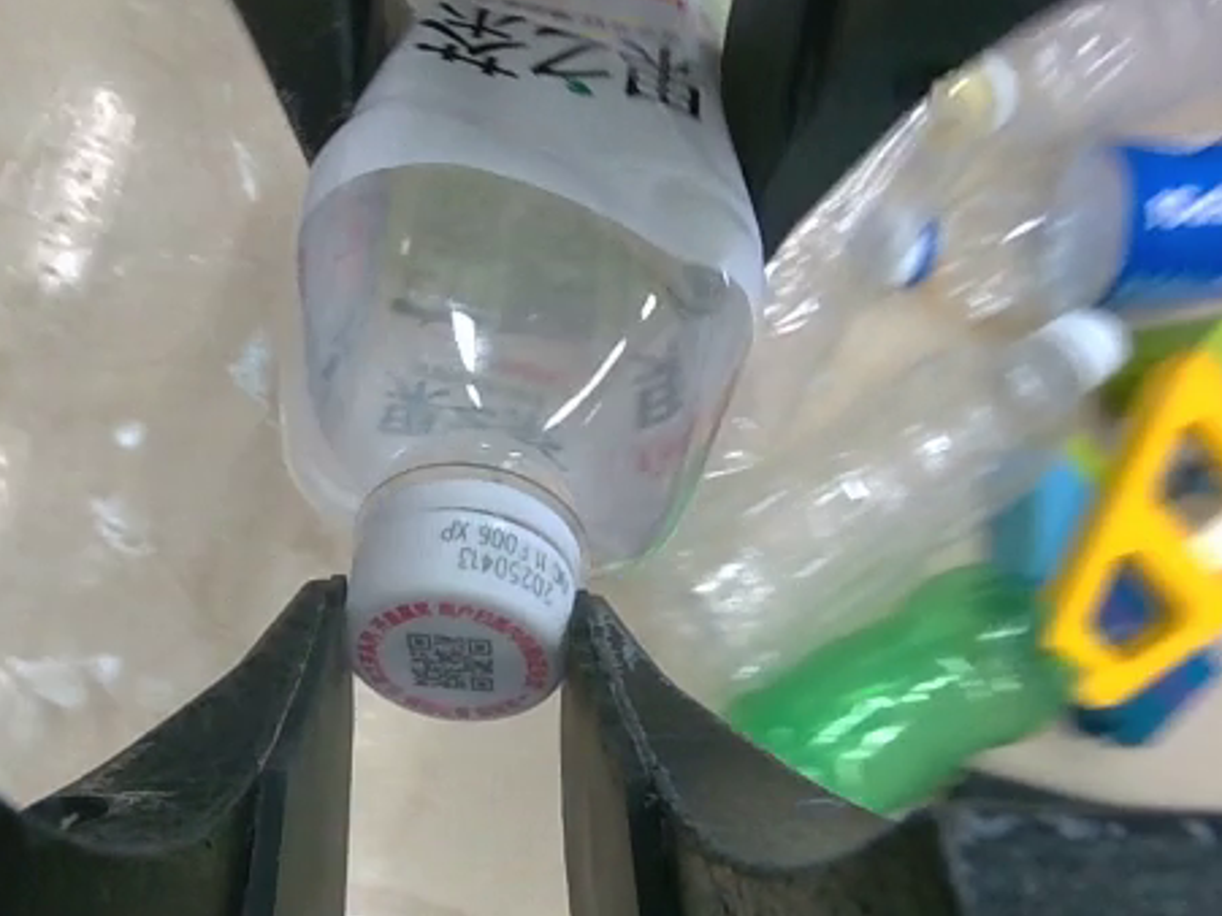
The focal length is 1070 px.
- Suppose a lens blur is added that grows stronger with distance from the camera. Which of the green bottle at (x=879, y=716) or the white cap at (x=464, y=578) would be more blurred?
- the green bottle
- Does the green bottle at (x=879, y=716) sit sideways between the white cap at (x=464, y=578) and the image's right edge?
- yes
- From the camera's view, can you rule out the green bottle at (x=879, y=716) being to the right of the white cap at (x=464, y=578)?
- no
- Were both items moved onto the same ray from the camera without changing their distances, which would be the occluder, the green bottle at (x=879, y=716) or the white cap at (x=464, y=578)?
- the white cap
